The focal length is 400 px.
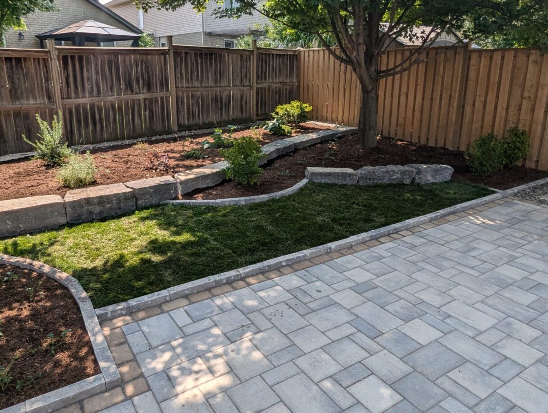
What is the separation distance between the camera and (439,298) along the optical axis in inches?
131

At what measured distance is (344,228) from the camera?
4.50 metres

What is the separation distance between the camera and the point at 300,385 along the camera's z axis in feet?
7.92

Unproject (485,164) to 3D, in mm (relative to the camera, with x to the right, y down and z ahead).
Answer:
(3324, -684, 6367)

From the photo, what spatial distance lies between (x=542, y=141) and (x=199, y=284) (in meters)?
6.03

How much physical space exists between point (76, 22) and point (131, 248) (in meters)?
15.6

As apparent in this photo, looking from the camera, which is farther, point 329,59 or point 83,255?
point 329,59

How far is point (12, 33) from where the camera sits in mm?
14866

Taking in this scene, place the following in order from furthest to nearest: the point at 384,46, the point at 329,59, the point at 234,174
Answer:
the point at 329,59, the point at 384,46, the point at 234,174

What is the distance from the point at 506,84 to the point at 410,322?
546 centimetres

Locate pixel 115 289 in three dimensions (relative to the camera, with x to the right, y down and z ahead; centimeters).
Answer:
(-129, 66, 324)

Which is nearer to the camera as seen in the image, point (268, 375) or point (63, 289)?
point (268, 375)

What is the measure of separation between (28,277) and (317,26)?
20.0 ft

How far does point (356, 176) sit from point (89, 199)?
3624 mm

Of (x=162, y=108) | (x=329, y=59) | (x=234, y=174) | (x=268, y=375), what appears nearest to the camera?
(x=268, y=375)

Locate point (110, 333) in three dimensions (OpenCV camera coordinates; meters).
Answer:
(-1.15, 0.88, 2.83)

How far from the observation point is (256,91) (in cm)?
980

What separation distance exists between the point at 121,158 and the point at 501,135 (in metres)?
6.39

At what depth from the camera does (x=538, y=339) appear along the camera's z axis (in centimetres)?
288

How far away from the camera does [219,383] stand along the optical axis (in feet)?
7.94

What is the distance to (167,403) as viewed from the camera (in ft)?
7.46

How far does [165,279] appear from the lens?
3413 mm

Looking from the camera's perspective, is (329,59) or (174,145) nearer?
(174,145)
